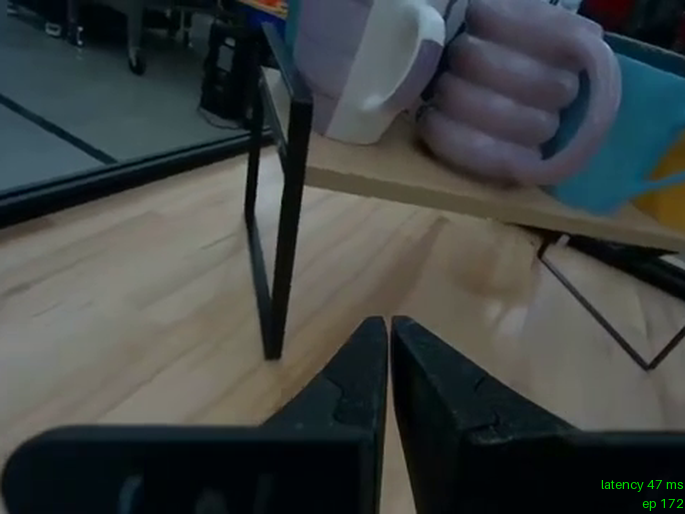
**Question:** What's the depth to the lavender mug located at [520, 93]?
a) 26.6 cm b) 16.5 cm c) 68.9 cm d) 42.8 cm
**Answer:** a)

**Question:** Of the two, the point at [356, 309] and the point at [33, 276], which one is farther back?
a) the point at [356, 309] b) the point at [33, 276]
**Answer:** a)

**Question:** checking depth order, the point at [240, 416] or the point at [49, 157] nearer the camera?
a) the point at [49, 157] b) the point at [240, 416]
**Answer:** b)

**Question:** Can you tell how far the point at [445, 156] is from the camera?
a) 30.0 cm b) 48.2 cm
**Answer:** a)

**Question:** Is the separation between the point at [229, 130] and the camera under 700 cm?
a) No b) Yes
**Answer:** b)

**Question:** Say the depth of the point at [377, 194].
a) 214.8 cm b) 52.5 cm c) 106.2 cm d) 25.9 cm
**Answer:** d)

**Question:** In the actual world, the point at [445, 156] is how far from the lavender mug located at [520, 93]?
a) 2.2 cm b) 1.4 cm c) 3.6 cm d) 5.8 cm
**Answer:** d)

